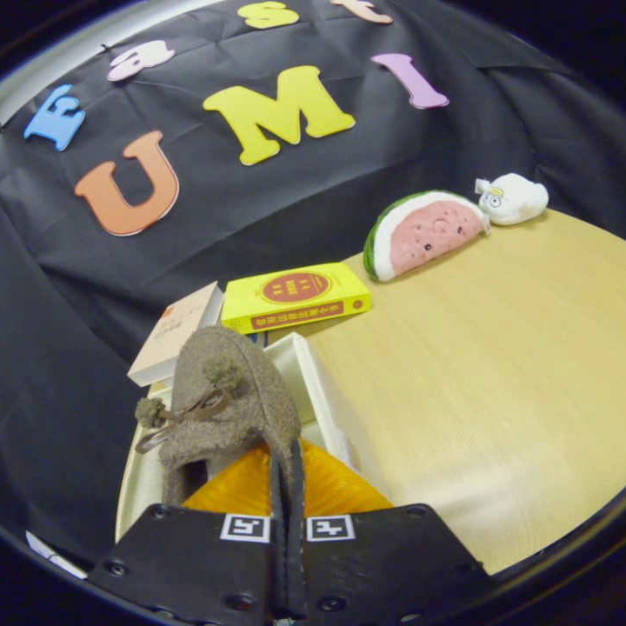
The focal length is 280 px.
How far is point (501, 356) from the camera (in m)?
0.281
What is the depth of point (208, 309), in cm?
56.8
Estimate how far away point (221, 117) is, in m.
0.564
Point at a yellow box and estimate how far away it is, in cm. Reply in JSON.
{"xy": [318, 292], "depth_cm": 50.6}
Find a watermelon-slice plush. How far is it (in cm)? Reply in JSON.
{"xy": [434, 220], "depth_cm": 47.9}
